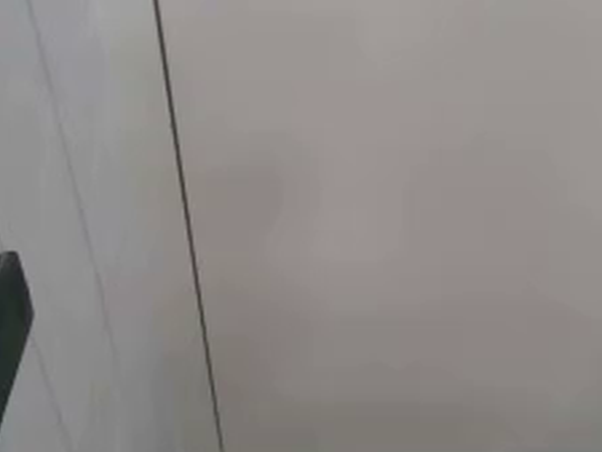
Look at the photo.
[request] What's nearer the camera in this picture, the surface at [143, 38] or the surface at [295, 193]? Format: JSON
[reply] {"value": "surface at [143, 38]"}
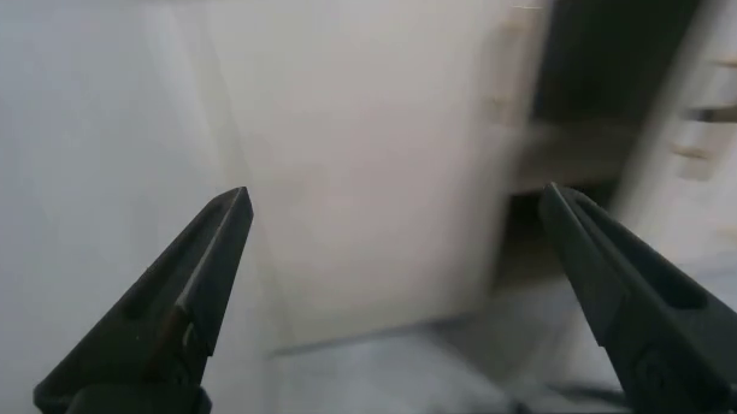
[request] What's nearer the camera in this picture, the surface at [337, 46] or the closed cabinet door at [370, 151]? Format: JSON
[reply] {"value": "surface at [337, 46]"}
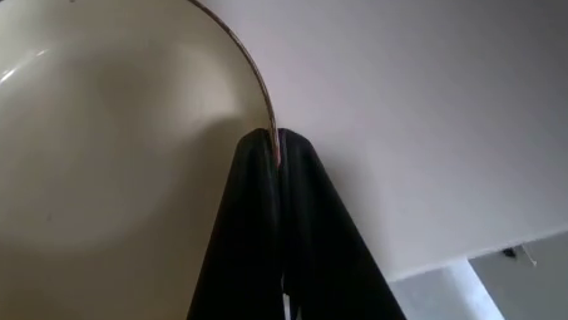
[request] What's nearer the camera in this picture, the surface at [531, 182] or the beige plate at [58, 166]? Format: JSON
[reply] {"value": "surface at [531, 182]"}
